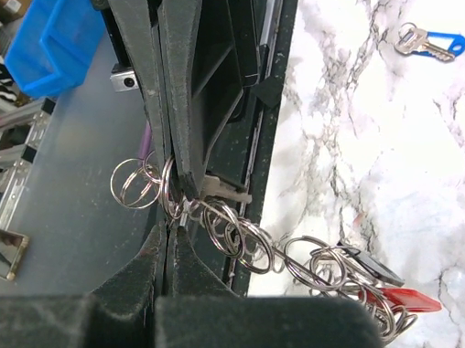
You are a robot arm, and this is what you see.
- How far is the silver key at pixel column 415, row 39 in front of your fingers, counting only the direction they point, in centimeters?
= 22.7
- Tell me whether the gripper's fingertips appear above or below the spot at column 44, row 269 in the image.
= above
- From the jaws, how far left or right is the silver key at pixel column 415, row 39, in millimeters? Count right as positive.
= +216
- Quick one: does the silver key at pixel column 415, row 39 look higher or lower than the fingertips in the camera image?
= higher
